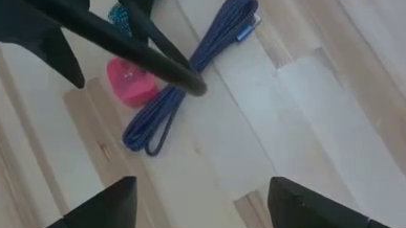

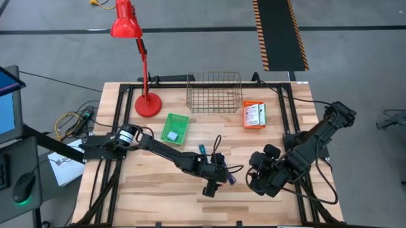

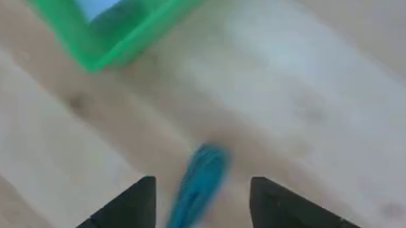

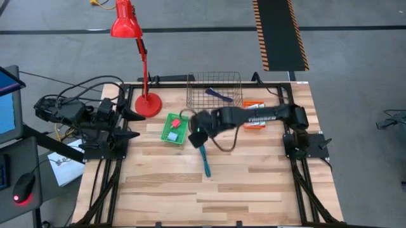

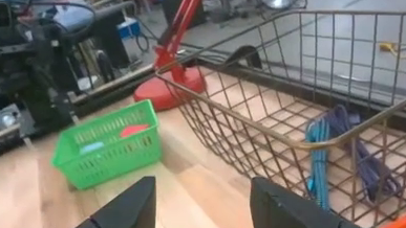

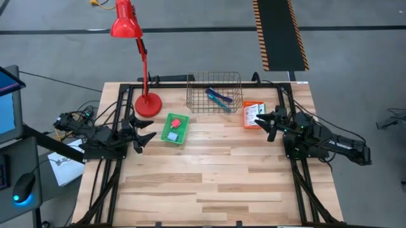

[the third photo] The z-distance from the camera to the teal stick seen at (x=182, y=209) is 0.254 metres.
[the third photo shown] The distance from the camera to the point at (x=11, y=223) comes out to 0.281 metres.
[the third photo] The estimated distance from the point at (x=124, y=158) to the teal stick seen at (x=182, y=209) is 0.064 metres.
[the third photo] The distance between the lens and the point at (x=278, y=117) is 0.262 metres.
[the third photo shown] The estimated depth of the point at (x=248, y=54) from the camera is 0.268 metres.
